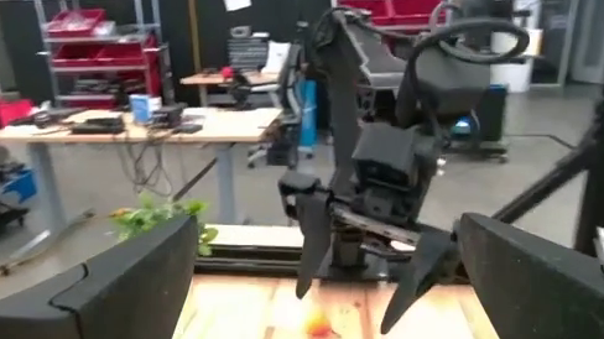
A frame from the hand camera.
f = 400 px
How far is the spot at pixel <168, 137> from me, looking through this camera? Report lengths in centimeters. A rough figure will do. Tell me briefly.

The spot at pixel <168, 137> has a depth from the camera of 196 cm.

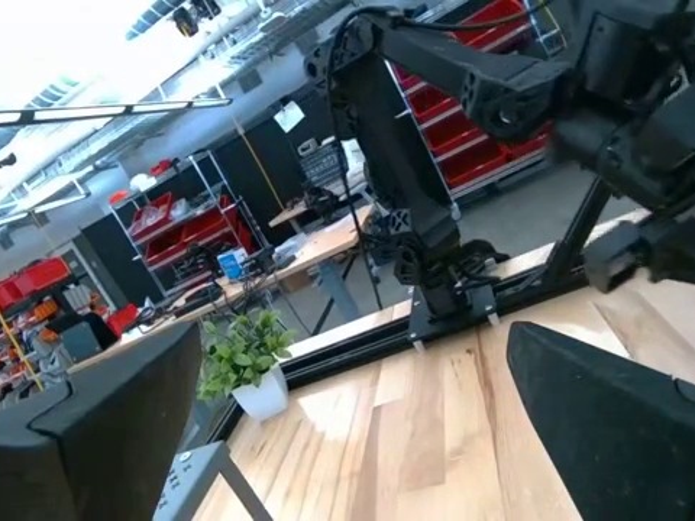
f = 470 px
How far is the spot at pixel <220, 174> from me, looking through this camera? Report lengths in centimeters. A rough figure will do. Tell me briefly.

The spot at pixel <220, 174> has a depth from the camera of 485 cm.

